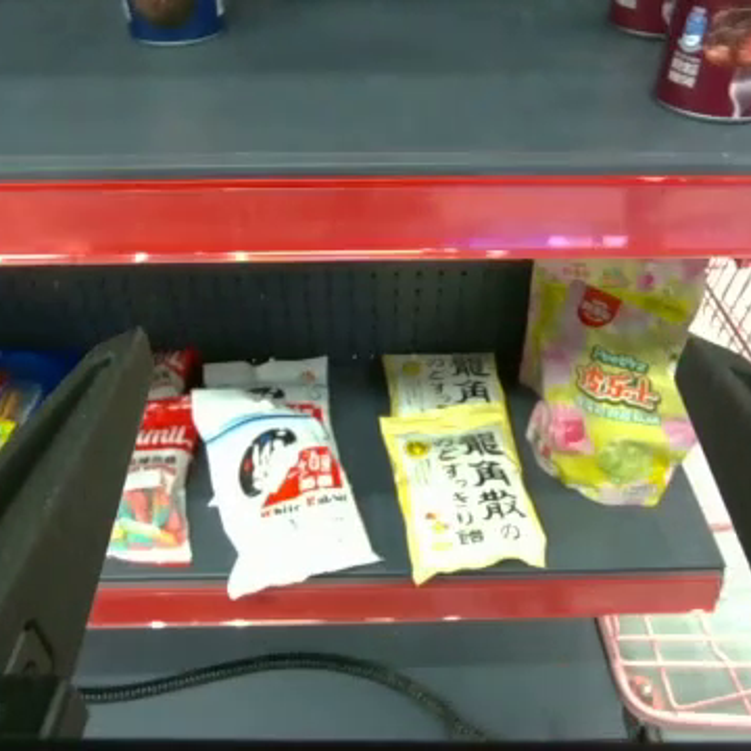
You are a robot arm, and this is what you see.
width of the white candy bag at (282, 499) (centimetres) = 12.1
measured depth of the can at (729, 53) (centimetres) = 34.2
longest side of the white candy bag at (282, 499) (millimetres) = 179
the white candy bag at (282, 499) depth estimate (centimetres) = 62.6
